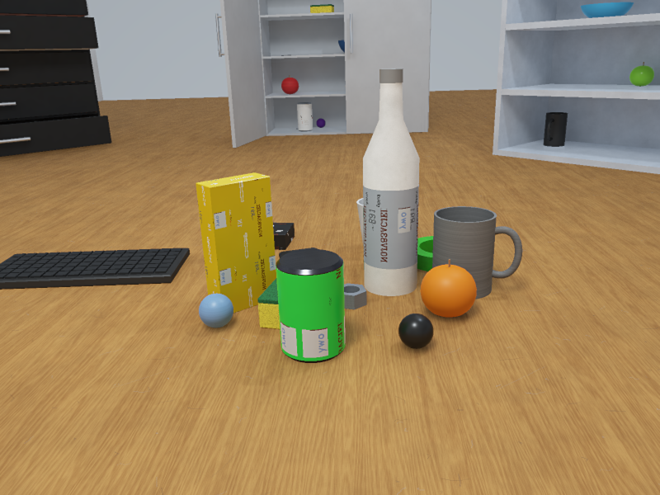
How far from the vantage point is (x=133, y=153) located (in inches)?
82.70

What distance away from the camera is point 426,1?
87.66 inches

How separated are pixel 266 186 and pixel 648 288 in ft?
1.79

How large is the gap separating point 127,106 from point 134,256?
3901 mm

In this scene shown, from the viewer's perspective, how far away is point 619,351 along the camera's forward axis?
619mm

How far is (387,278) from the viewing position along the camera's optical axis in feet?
2.54

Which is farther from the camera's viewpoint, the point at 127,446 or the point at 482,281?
the point at 482,281

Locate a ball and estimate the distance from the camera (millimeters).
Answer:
(215, 310), 682 millimeters

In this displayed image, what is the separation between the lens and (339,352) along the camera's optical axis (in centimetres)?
62.5

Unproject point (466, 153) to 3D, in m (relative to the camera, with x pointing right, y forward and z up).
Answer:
(0.456, 1.874, 0.316)

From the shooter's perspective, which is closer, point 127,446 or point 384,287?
point 127,446

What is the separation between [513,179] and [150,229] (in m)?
0.92

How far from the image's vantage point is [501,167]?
1.62m

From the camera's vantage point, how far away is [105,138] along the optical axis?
7.505ft

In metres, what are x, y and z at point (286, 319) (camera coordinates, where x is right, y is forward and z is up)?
(-0.047, 0.607, -0.078)

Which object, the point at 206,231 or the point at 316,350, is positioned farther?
the point at 206,231

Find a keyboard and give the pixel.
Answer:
(91, 268)

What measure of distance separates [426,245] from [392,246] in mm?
194

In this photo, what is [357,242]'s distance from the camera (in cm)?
100.8
